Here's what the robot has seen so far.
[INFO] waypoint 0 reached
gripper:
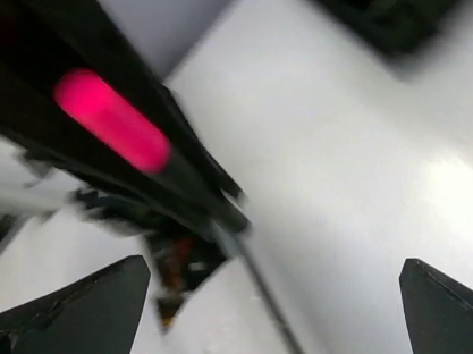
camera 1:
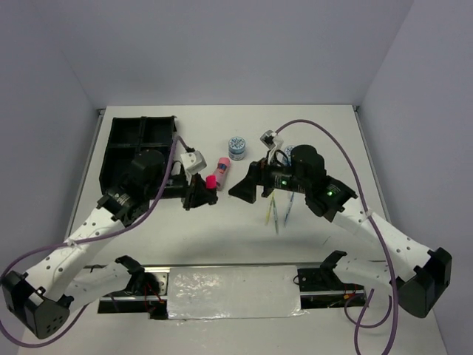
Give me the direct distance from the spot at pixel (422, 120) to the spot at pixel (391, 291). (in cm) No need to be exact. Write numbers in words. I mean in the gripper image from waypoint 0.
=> Seventeen centimetres.
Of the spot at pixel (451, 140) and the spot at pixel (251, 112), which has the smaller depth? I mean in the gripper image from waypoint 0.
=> The spot at pixel (451, 140).
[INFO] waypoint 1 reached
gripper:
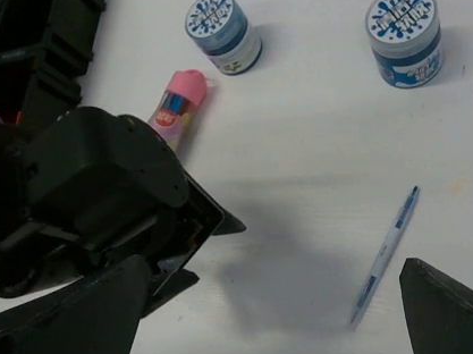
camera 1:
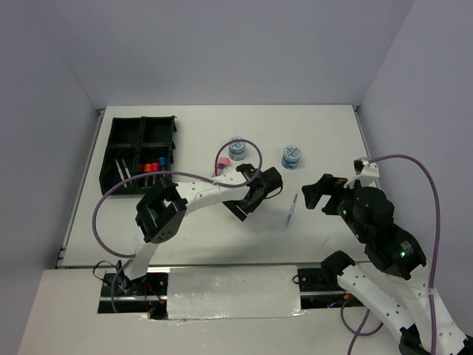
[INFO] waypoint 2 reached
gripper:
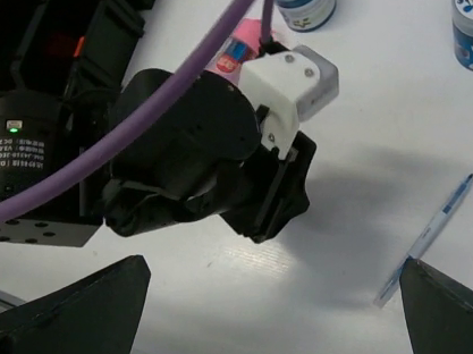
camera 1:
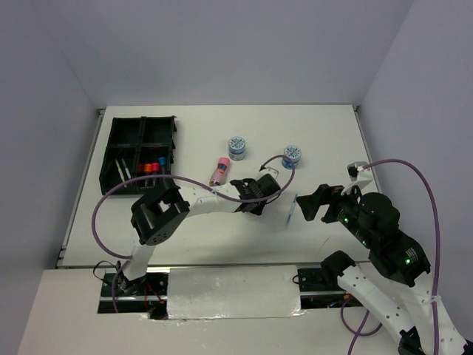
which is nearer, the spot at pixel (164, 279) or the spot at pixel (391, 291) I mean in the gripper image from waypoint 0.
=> The spot at pixel (391, 291).
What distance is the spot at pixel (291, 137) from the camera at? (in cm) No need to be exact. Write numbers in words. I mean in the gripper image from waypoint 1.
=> Forty-eight centimetres.
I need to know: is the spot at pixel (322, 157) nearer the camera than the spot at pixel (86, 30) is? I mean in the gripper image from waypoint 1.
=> Yes.
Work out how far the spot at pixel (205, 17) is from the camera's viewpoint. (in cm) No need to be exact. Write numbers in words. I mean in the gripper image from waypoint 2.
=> Sixty-two centimetres.
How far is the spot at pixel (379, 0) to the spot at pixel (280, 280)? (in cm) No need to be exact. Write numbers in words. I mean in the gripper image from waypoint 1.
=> Twenty-eight centimetres.
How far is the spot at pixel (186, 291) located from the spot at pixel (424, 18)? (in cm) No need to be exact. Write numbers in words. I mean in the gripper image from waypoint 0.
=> Thirty-nine centimetres.
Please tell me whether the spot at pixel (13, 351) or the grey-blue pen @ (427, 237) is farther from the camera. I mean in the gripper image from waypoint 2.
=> The grey-blue pen @ (427, 237).
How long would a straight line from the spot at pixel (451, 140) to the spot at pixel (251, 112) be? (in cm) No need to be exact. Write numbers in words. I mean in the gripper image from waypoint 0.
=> Twenty-seven centimetres.
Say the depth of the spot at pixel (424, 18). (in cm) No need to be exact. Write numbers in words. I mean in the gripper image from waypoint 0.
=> Forty-one centimetres.
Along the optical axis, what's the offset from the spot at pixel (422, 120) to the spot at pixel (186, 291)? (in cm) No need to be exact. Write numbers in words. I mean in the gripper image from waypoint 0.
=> Twelve centimetres.
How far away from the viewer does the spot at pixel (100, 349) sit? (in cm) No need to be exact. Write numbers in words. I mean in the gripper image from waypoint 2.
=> Twelve centimetres.
